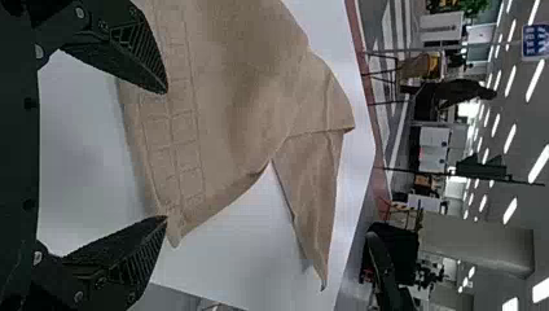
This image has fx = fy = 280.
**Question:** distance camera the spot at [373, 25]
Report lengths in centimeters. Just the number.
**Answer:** 381.6

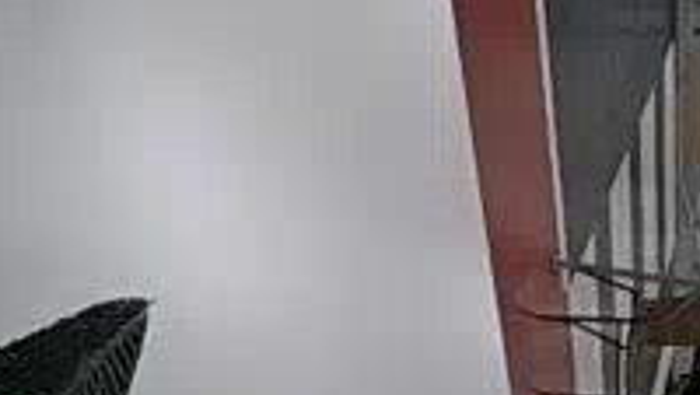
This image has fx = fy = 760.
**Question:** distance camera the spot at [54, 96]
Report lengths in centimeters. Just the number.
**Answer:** 36.9

